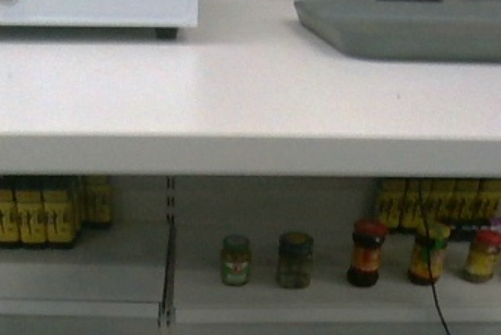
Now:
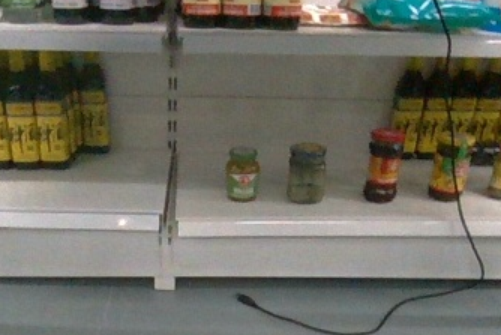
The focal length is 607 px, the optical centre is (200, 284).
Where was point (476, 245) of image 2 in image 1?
[450, 329]
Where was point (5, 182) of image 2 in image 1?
[14, 264]
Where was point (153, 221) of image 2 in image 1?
[153, 309]
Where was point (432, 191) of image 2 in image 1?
[411, 276]
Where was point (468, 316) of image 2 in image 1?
out of view
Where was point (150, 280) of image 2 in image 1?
out of view
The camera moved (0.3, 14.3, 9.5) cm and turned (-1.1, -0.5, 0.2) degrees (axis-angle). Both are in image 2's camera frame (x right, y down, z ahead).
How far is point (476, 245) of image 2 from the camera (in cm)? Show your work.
Match in image 1: (450, 329)
Lens distortion: small
Without the rotation = (450, 329) rotated by (1.1, 0.5, -0.2) degrees = (456, 317)
Disparity in y = 317 − 245 = 72 px
Pixels from centre = 317 − 284 = 33 px
Depth = (focal length × move down − pixels from centre × move ahead) / disparity = (607 × 14.3 − 33 × 9.5) / 72 = (8680.1 − 313.5) / 72 = 8366.6 / 72 = 116.2 cm
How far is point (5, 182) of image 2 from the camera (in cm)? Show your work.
Match in image 1: (14, 264)
Lens distortion: small
Without the rotation = (14, 264) rotated by (1.1, 0.5, -0.2) degrees = (20, 253)
Disparity in y = 253 − 182 = 71 px
Pixels from centre = 253 − 284 = -31 px
Depth = (focal length × move down − pixels from centre × move ahead) / disparity = (607 × 14.3 − (-31) × 9.5) / 71 = (8680.1 − (-294.5)) / 71 = 8974.6 / 71 = 126.4 cm
